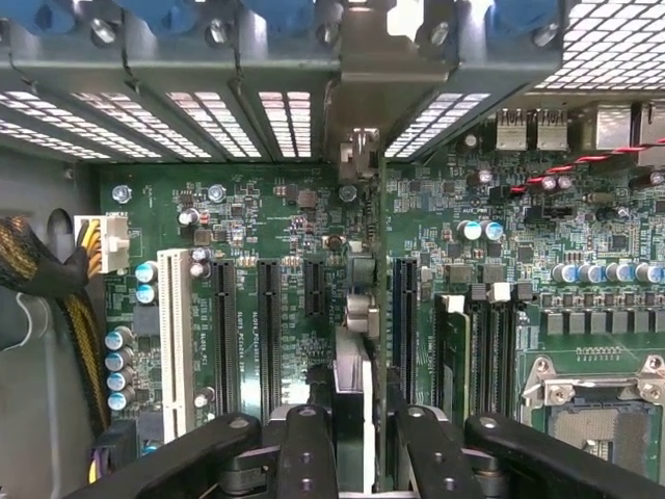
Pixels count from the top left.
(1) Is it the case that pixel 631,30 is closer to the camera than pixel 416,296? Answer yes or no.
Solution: yes
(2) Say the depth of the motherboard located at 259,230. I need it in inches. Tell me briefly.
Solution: The camera is 7.2 inches from the motherboard located at 259,230.
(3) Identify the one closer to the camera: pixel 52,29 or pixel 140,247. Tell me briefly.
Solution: Should be pixel 52,29.
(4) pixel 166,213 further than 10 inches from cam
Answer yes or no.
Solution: no
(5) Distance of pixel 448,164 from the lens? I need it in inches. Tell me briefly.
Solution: Pixel 448,164 sits about 7.3 inches away.
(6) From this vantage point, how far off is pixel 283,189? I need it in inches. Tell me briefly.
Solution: Somewhere near 7.2 inches.
